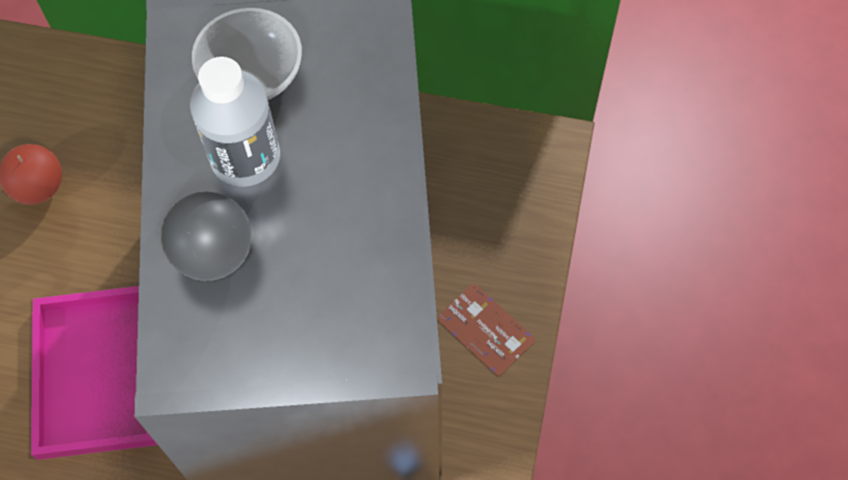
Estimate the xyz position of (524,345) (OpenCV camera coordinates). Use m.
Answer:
(0.099, 0.103, 1.183)

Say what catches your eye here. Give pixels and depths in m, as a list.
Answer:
- tray (85, 374): 1.174 m
- card (486, 329): 1.190 m

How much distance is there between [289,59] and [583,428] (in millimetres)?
1231

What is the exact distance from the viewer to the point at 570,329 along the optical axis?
2.126m

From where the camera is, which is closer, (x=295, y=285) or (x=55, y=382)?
(x=295, y=285)

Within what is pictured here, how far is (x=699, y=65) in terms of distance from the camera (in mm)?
2347

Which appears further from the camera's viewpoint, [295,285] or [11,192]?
[11,192]

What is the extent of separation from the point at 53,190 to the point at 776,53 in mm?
1581

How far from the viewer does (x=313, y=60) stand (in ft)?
3.246

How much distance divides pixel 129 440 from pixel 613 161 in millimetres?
1339

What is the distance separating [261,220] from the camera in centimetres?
93.0

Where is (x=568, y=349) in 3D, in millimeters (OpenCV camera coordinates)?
(253, 192, 2111)

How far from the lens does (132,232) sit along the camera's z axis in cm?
124.0

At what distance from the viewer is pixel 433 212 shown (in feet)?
4.084

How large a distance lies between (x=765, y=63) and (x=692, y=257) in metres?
0.448

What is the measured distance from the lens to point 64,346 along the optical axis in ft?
3.893

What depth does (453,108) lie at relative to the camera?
129.6 cm

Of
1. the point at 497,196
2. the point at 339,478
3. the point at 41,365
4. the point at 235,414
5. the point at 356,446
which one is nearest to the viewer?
the point at 235,414
